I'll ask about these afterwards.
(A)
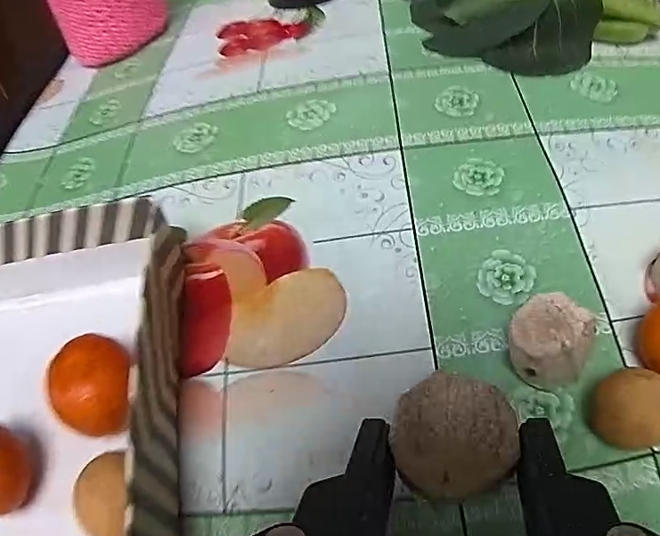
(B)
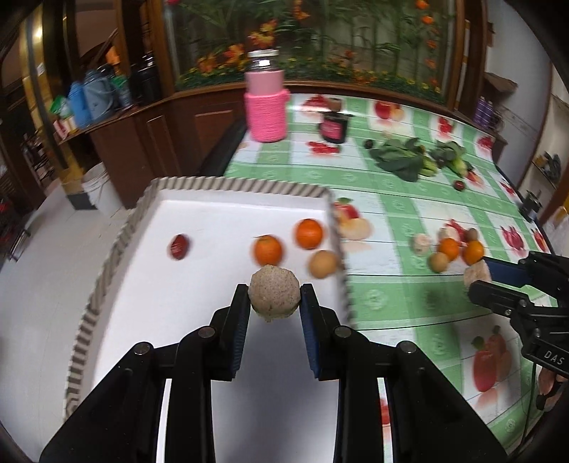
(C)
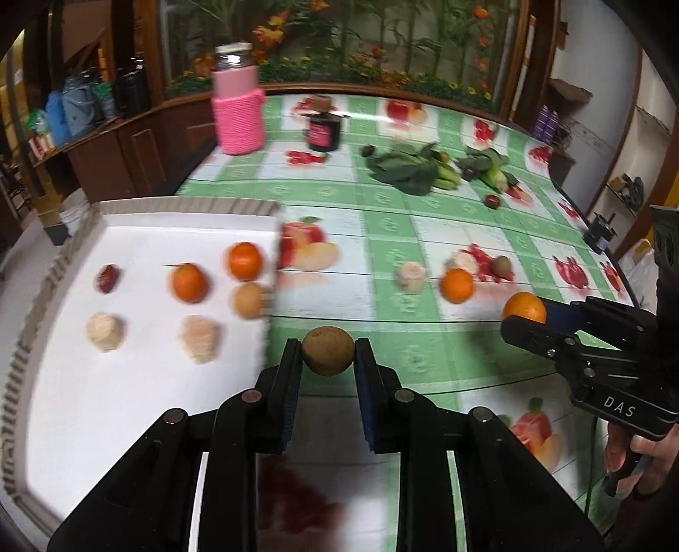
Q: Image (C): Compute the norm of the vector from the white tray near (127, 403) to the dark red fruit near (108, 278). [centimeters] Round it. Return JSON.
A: {"result_cm": 11}
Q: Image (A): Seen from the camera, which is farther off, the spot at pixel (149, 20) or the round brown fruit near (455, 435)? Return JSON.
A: {"result": "spot at pixel (149, 20)"}
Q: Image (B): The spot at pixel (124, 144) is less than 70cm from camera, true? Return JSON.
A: {"result": false}
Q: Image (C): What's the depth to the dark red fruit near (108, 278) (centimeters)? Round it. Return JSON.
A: {"result_cm": 17}
